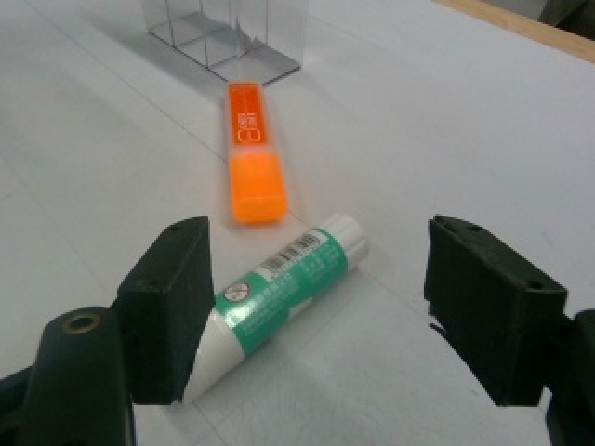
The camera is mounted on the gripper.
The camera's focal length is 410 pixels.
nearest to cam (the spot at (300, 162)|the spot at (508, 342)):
The spot at (508, 342).
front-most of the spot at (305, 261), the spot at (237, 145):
The spot at (305, 261).
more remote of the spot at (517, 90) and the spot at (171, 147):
The spot at (517, 90).
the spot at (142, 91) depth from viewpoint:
27.0 centimetres.
